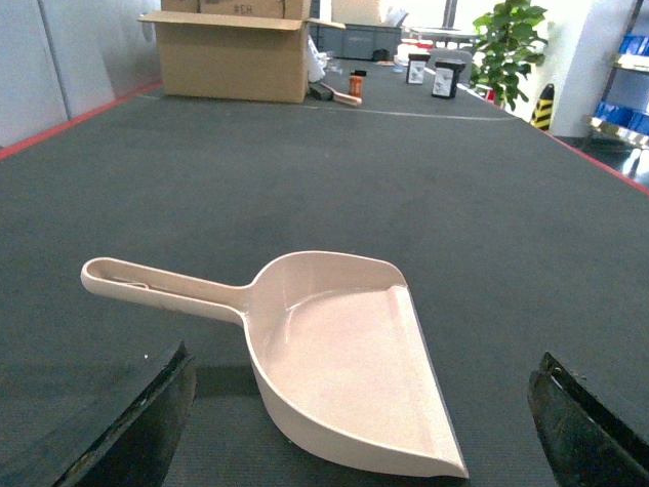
Which has the larger distance to the camera, the spot at (58, 195) or the spot at (330, 382)? Reply in plain English.
The more distant is the spot at (58, 195).
Okay, the spot at (94, 116) versus the spot at (132, 424): which one's closer to the camera? Reply in plain English.
The spot at (132, 424) is closer to the camera.
How far apart, point to point, are the spot at (132, 424) and the spot at (300, 324) (centimetres)? Reply in plain English.
That's roughly 32.9 cm.
How far does the spot at (58, 195) sit from the spot at (330, 382) (centimetres)? Reply in plain English.
Around 60.2 cm.
How far off is the spot at (94, 116) from the spot at (105, 425) (centimetres)? Reply in plain English.
roughly 142.2 cm
